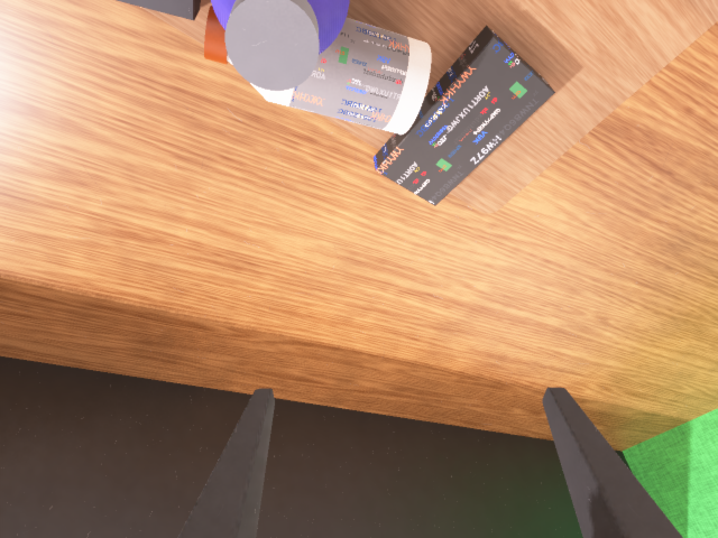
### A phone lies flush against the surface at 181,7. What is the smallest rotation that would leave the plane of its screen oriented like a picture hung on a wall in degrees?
90 degrees.

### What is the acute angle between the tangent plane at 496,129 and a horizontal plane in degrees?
0 degrees.

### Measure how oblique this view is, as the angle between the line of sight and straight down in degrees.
48 degrees.

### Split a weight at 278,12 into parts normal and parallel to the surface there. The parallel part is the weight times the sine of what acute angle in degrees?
0 degrees.

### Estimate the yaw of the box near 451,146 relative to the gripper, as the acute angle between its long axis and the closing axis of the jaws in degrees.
53 degrees.

